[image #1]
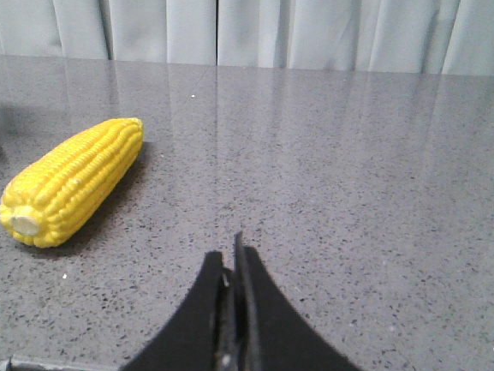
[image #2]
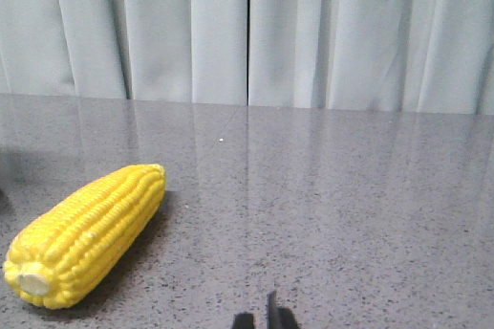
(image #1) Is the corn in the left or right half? left
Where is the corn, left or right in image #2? left
